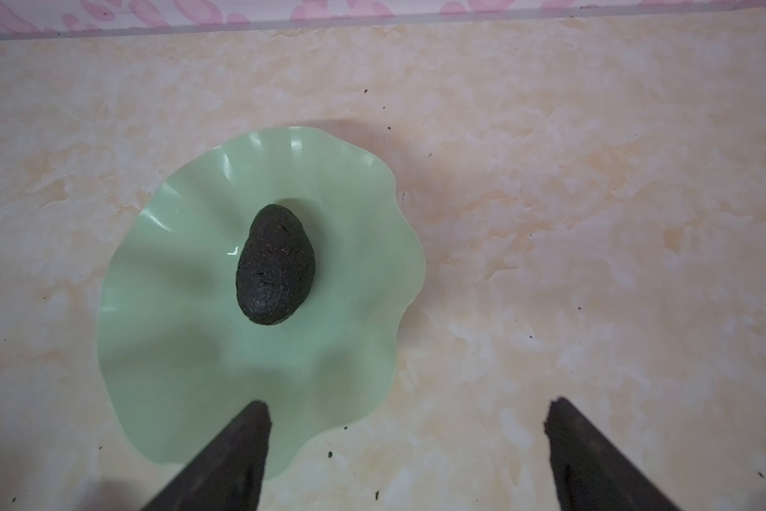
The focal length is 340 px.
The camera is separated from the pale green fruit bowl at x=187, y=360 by 0.246 m.
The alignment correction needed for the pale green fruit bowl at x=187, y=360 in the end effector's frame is 0.155 m left and 0.105 m down.
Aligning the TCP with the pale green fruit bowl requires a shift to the left.
